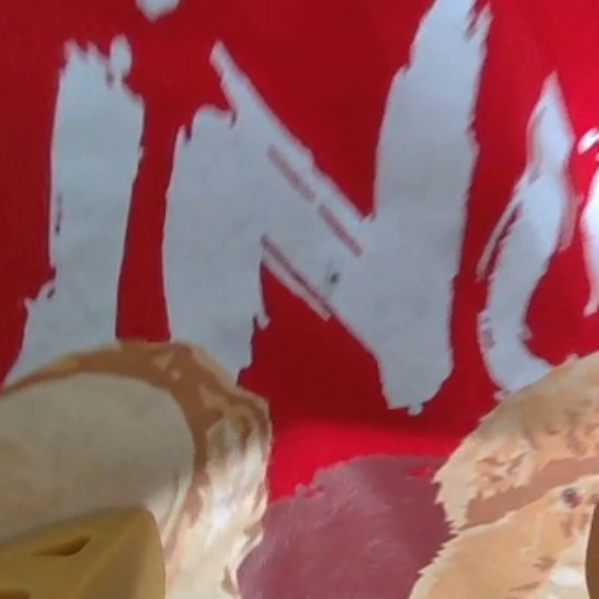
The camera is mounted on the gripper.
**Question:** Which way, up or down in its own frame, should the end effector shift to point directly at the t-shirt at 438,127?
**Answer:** Up.

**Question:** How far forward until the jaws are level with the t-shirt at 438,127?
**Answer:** Around 3.6 centimeters.

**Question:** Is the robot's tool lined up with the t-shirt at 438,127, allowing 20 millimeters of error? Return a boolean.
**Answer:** False

